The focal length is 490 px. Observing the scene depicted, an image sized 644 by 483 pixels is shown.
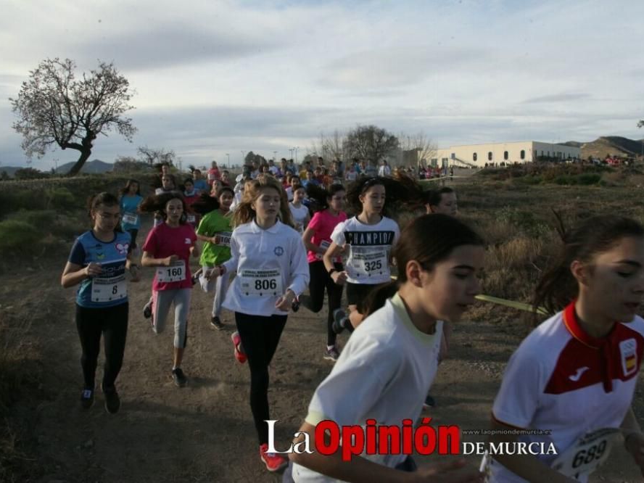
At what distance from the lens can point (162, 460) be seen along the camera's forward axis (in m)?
3.95

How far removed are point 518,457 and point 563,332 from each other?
525 millimetres

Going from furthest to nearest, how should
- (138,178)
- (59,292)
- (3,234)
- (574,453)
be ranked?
(138,178), (3,234), (59,292), (574,453)

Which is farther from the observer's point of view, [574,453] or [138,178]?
[138,178]

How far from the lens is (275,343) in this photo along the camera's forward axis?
4002mm

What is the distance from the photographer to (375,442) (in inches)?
68.0

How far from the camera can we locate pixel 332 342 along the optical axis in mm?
5855

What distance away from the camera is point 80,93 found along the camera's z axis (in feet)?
99.4

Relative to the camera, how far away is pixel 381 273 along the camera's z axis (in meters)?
5.08

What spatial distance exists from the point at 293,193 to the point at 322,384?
8.93 m

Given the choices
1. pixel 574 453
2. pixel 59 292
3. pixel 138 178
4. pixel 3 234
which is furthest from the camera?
pixel 138 178

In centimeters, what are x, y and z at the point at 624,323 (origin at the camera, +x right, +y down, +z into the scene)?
(128, 35, 207)

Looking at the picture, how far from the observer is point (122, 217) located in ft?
33.2

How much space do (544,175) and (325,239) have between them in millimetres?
36345

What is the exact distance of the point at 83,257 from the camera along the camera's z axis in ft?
14.7

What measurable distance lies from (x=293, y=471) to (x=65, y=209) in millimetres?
17972

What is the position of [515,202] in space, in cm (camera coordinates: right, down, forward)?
(797, -160, 2012)

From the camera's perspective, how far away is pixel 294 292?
392 cm

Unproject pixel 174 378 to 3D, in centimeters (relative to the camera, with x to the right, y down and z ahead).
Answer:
(-160, 149, 531)

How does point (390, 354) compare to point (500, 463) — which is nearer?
point (390, 354)

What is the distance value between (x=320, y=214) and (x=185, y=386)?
2.56 meters

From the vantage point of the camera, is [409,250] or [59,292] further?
[59,292]

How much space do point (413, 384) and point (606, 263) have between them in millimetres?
987
